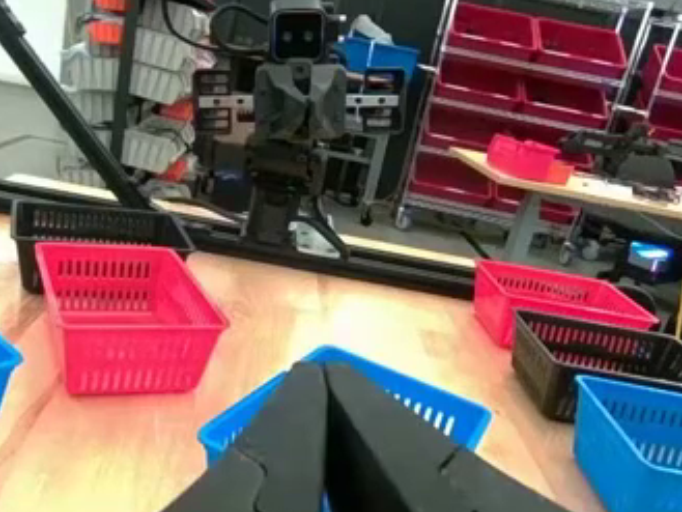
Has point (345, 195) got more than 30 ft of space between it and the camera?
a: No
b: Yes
a
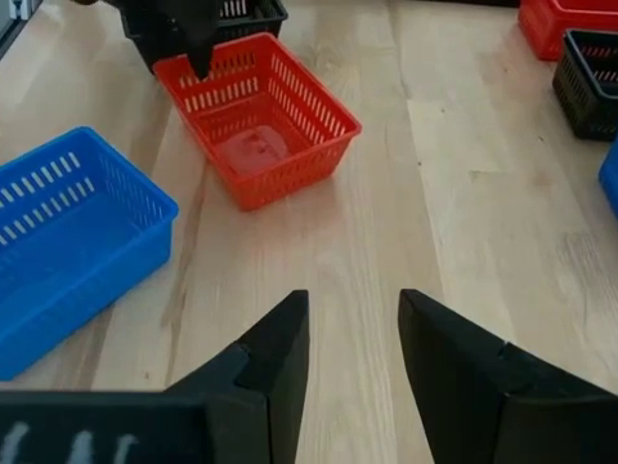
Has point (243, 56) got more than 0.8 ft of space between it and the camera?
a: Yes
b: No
a
